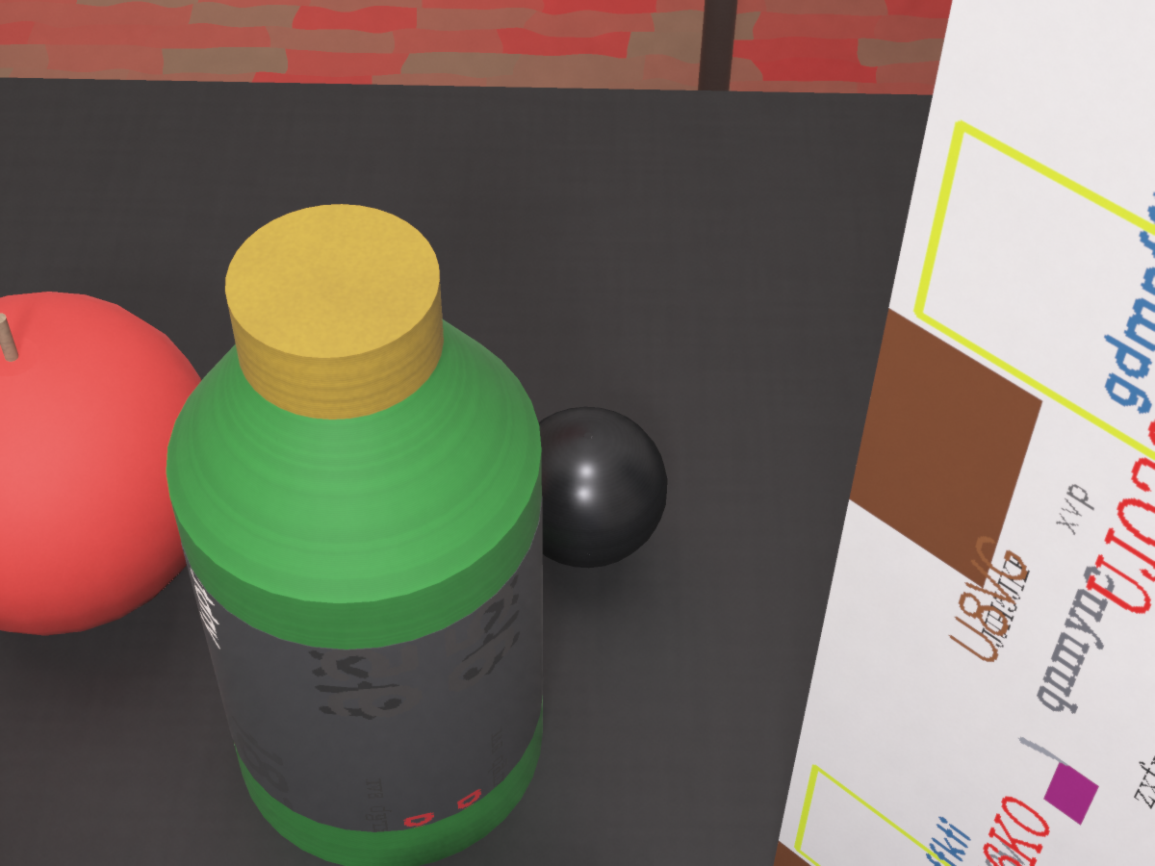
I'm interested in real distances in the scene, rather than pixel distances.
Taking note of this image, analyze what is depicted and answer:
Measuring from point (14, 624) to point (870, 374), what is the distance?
0.627 ft

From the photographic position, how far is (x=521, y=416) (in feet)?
0.945

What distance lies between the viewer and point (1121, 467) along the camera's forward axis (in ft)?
0.668

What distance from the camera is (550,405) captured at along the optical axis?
409 millimetres

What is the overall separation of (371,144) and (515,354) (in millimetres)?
79

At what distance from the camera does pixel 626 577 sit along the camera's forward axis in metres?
0.380

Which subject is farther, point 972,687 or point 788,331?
point 788,331

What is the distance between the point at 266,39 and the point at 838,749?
1.548 meters

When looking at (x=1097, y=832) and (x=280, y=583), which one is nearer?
(x=1097, y=832)

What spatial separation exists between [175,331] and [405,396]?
6.81 inches

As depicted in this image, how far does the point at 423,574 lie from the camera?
0.272m

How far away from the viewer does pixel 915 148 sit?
1.521ft

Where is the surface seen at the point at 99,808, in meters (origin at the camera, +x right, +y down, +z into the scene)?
(-0.089, 0.070, 0.345)

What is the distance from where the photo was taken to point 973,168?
0.631ft

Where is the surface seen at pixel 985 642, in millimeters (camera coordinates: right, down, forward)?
(53, 27, 241)

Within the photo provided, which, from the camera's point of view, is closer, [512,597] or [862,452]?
[862,452]

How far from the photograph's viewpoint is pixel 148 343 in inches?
13.71
